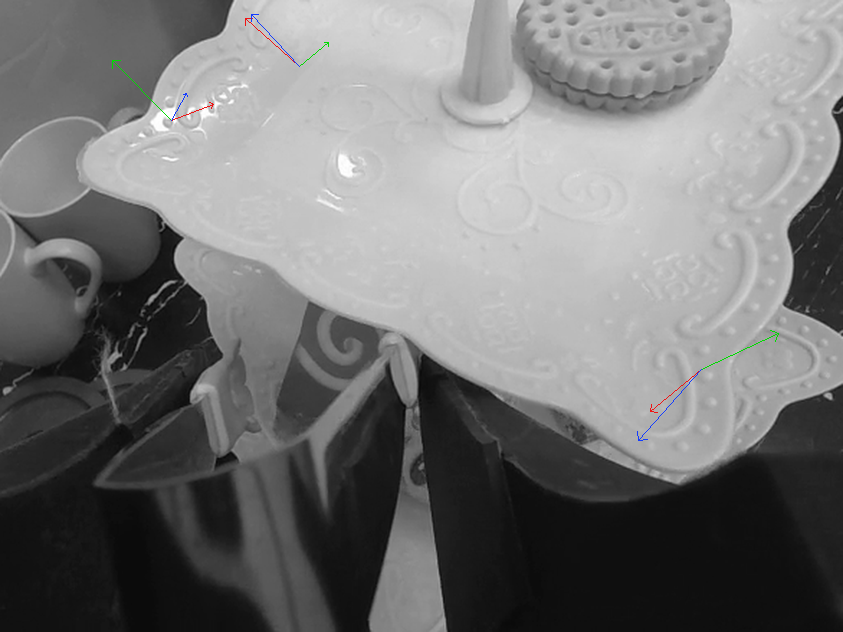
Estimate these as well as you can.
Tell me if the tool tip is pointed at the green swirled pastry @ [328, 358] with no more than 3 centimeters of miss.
no
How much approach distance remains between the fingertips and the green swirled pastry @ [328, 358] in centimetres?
3.7 centimeters
